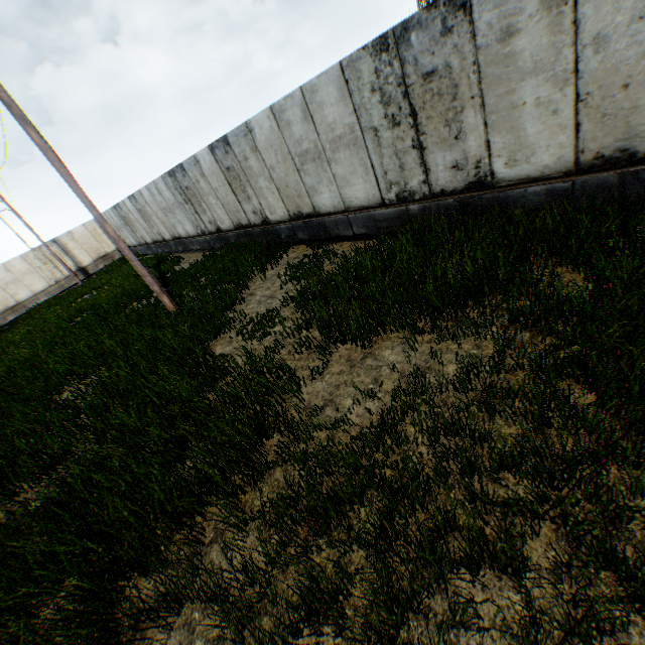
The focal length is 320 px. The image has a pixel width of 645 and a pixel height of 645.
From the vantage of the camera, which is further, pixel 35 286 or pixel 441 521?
pixel 35 286

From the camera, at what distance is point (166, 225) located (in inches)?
691

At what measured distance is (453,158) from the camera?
20.0ft

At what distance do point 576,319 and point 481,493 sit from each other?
2.64 meters

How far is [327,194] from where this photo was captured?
8.67 meters

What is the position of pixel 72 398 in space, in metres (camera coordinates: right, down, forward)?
(-6.02, 1.83, 7.75)

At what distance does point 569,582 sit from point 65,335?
55.3 feet

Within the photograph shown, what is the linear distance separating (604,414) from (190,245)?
17763mm

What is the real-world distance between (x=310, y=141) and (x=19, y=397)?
409 inches

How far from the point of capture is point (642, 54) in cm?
394

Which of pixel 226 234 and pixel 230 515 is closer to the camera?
pixel 230 515

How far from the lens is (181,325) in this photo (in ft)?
27.6

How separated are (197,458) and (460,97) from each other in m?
6.82

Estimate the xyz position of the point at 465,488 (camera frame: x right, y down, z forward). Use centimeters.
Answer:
(123, 143, 278)

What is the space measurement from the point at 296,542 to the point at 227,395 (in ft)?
8.25

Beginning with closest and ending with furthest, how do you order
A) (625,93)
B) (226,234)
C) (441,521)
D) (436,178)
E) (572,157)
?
(441,521), (625,93), (572,157), (436,178), (226,234)

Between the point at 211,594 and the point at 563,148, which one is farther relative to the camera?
the point at 563,148

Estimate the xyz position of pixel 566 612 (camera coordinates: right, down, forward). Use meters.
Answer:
(1.52, 1.80, 2.01)

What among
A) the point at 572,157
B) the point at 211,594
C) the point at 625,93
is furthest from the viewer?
the point at 572,157

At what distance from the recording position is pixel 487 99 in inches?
204

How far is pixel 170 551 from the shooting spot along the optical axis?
3527 millimetres

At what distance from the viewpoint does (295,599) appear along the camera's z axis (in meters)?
2.82

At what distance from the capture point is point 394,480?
9.86 feet
